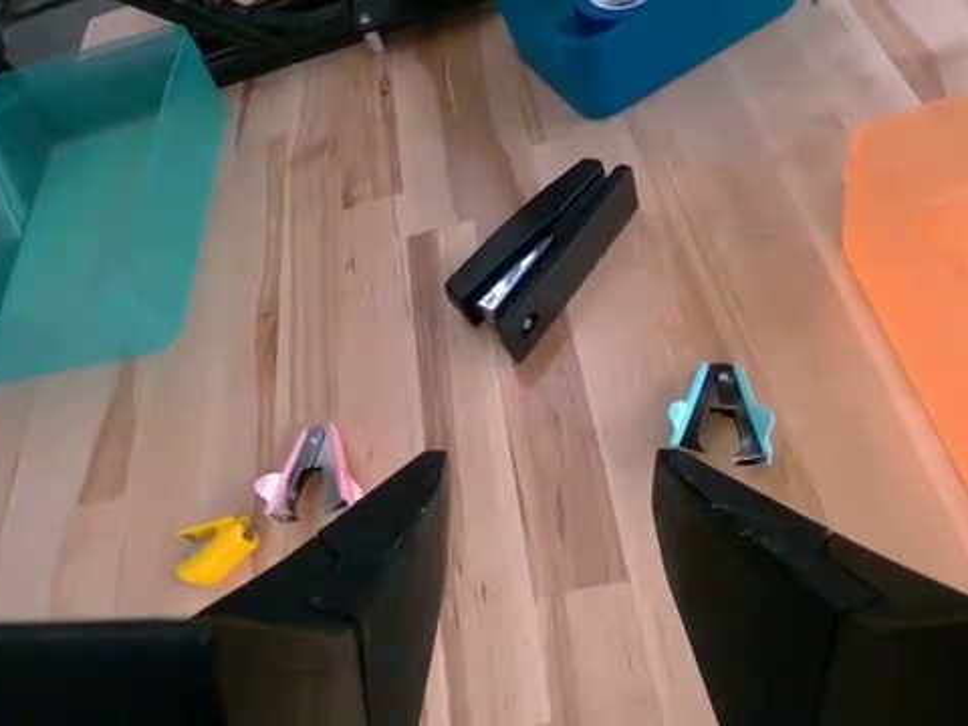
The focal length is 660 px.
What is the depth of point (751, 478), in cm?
29.5
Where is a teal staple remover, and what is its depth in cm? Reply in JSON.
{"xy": [724, 410], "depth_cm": 30.1}
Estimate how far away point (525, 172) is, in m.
0.419
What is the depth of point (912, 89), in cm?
37.6
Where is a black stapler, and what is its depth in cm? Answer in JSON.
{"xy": [543, 255], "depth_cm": 35.3}
